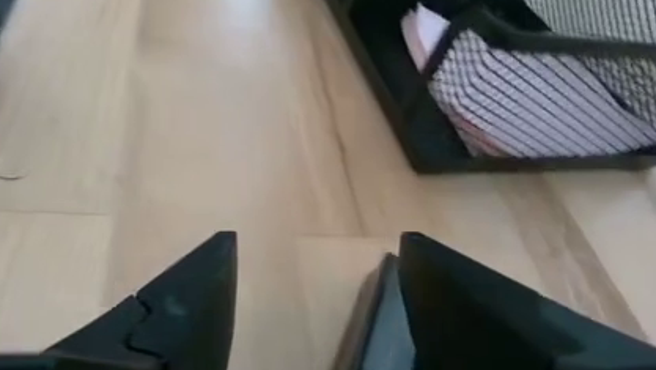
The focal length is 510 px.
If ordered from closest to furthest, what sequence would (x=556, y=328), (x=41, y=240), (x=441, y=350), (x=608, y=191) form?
(x=556, y=328) → (x=441, y=350) → (x=41, y=240) → (x=608, y=191)

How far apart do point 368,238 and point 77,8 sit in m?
0.14

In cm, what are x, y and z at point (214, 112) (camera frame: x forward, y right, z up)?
(16.0, -3.7, 2.3)

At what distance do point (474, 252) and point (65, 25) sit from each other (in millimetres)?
156

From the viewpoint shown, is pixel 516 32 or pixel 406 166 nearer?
pixel 516 32

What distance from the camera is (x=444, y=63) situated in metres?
0.16

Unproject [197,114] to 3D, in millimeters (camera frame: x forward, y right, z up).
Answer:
(157, -42, 23)

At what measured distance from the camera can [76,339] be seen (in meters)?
0.06

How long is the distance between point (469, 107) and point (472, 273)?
9.7cm

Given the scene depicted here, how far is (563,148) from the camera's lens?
0.611ft

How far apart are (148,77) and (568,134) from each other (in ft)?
0.48

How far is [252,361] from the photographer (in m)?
0.11

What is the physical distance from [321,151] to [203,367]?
0.10 metres

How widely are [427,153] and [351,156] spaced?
0.079 ft

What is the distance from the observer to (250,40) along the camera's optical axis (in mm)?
192

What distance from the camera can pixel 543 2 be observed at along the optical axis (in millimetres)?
247

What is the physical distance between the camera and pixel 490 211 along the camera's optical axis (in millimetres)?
164

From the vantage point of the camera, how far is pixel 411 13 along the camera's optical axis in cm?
20.9

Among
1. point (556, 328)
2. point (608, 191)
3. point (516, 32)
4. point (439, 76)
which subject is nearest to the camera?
point (556, 328)

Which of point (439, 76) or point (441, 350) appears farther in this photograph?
point (439, 76)

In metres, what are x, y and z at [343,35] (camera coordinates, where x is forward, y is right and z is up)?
(0.210, 0.006, 0.062)

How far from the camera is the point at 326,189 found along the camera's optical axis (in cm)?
15.2
